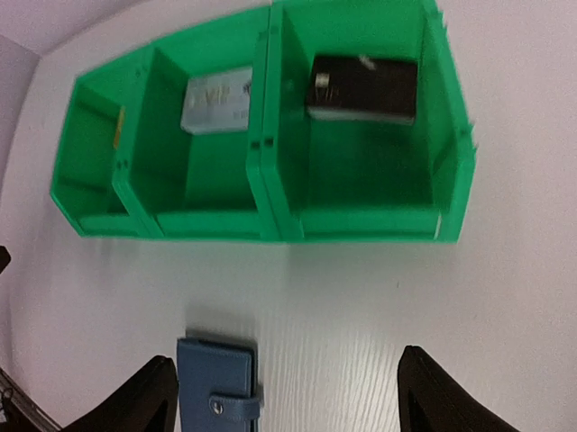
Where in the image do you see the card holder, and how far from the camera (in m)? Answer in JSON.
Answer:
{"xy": [216, 388], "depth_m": 0.228}

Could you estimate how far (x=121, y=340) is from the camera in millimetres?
284

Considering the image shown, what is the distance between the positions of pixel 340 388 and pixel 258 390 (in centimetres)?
7.0

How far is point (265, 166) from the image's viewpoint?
0.574ft

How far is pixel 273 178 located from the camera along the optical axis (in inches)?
7.10

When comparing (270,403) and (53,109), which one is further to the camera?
(53,109)

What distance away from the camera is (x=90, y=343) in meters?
0.302

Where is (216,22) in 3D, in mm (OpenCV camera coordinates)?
(-55, -163, 221)

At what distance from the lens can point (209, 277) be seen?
0.857 feet

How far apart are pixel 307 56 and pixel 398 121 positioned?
0.093 meters

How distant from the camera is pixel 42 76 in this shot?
1.439 ft

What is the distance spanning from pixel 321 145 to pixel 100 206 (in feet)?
0.821

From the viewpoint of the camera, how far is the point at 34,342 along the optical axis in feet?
1.146

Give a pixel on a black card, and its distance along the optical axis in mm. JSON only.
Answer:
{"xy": [363, 88], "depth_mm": 215}

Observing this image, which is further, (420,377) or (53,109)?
(53,109)

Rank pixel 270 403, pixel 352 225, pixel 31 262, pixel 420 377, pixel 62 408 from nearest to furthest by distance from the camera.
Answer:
pixel 420 377
pixel 352 225
pixel 270 403
pixel 62 408
pixel 31 262

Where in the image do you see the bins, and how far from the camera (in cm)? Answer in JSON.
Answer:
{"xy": [270, 220], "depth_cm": 20.4}

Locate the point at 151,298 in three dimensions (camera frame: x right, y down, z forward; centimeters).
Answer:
(-12.8, 8.0, 27.9)

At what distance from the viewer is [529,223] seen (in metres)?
0.185

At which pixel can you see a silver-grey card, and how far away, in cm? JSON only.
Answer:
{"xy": [218, 100], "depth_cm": 25.4}

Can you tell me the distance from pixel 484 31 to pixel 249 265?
0.996ft
